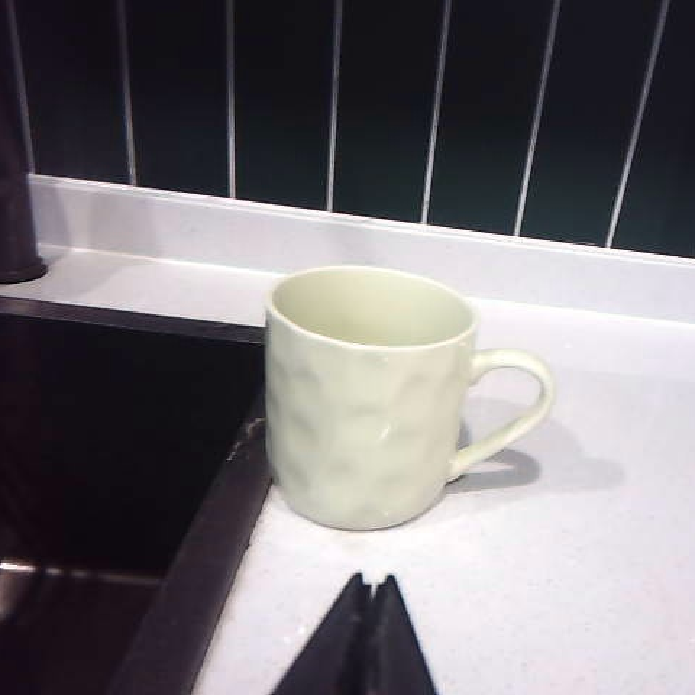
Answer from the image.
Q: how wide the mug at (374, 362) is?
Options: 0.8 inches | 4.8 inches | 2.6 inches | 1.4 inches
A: 4.8 inches
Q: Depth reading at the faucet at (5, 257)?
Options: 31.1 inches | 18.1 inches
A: 18.1 inches
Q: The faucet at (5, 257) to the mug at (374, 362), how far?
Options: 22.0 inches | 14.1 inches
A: 14.1 inches
